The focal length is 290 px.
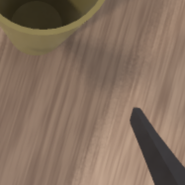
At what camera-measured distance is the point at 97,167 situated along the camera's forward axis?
0.865ft

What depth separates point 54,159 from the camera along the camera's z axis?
0.839 feet

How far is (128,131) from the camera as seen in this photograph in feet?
0.893

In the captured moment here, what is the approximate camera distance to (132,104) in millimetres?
275
